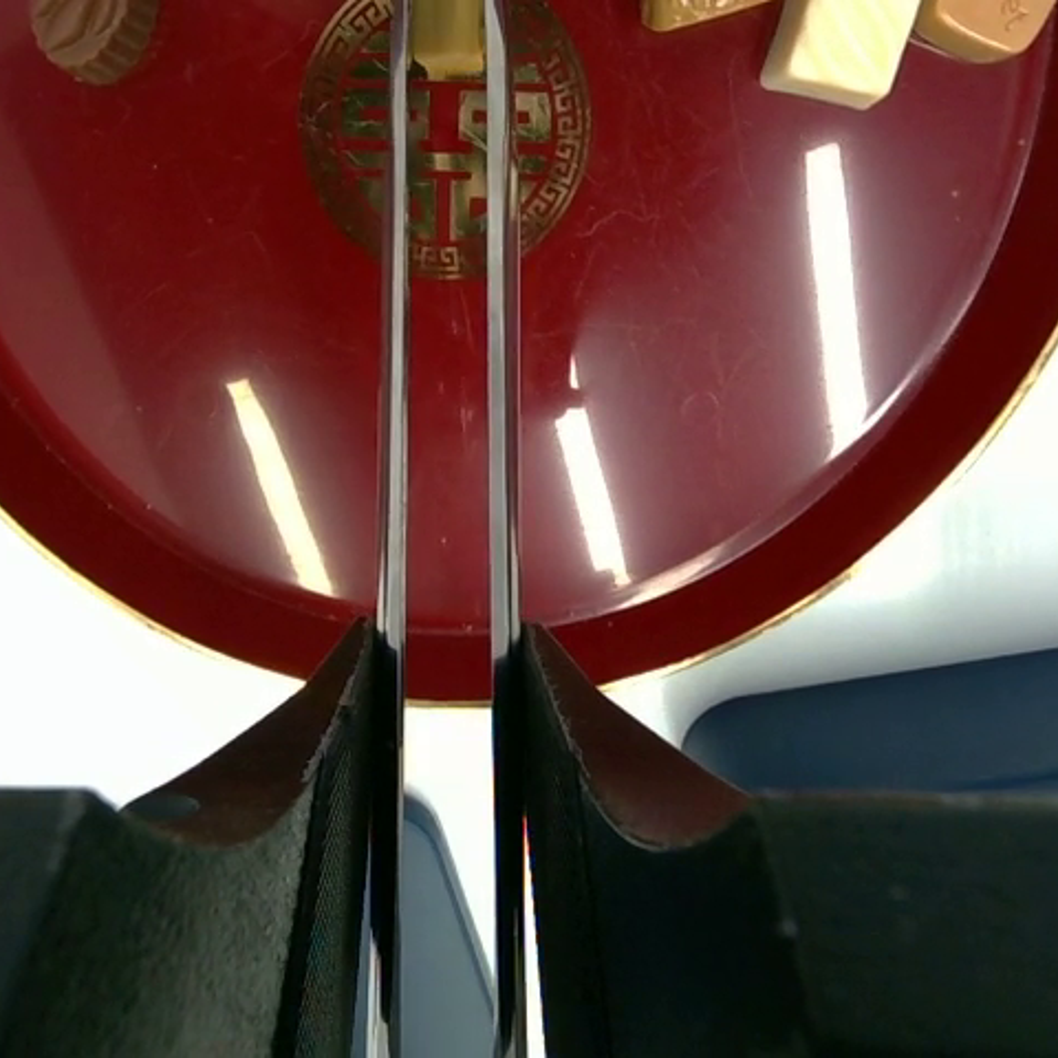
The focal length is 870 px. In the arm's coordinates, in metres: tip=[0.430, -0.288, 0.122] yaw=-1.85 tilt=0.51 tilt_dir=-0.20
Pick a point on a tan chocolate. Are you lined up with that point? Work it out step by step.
Tan chocolate: pixel (448, 31)
Going straight down, the gripper lands at: (467, 470)
Error right in the image ~ -0.001 m
Error up in the image ~ 0.099 m
Image right, in the arm's axes = (cos(yaw), sin(yaw)) = (cos(-1.85), sin(-1.85)) = (-0.276, -0.961)
Image up, in the arm's axes = (-sin(yaw), cos(yaw)) = (0.961, -0.276)
Move = error right * image right + error up * image up = -0.001 * (-0.276, -0.961) + 0.099 * (0.961, -0.276) = (0.095, -0.026) m
Target = tip + move = (0.430, -0.288) + (0.095, -0.026) = (0.525, -0.314) m
Distance to move = sqrt(0.095**2 + (-0.026)**2) = 0.098 m
Lined up (within 0.02 m)? 0.098 >= 0.02, so no
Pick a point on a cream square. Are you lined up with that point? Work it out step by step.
Cream square: pixel (836, 45)
Going straight down, the gripper lands at: (467, 470)
Error right in the image ~ 0.080 m
Error up in the image ~ 0.102 m
Image right, in the arm's axes = (cos(yaw), sin(yaw)) = (cos(-1.85), sin(-1.85)) = (-0.276, -0.961)
Image up, in the arm's axes = (-sin(yaw), cos(yaw)) = (0.961, -0.276)
Move = error right * image right + error up * image up = 0.080 * (-0.276, -0.961) + 0.102 * (0.961, -0.276) = (0.076, -0.105) m
Target = tip + move = (0.430, -0.288) + (0.076, -0.105) = (0.506, -0.393) m
Distance to move = sqrt(0.076**2 + (-0.105)**2) = 0.130 m
Lined up (within 0.02 m)? 0.130 >= 0.02, so no
